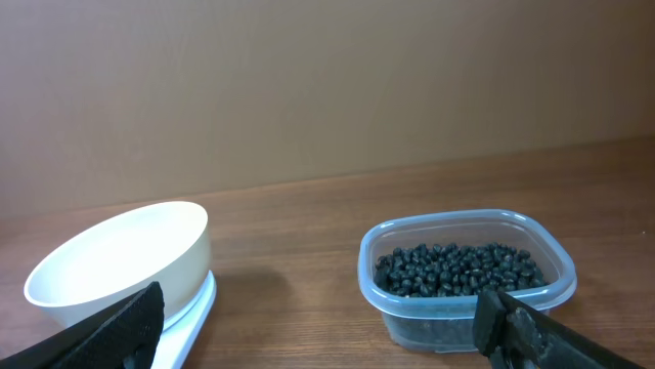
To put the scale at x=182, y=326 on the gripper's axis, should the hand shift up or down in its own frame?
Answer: To aim directly at the scale at x=182, y=326, the end effector must shift, in its own frame, down.
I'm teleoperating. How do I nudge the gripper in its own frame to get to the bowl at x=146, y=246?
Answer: The hand-frame displacement from the fingertips to the bowl at x=146, y=246 is 22.0 cm to the left, 16.8 cm down and 26.4 cm forward.
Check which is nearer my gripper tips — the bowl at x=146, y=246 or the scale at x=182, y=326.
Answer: Of the bowl at x=146, y=246 and the scale at x=182, y=326, the one closer to the gripper's fingertips is the scale.
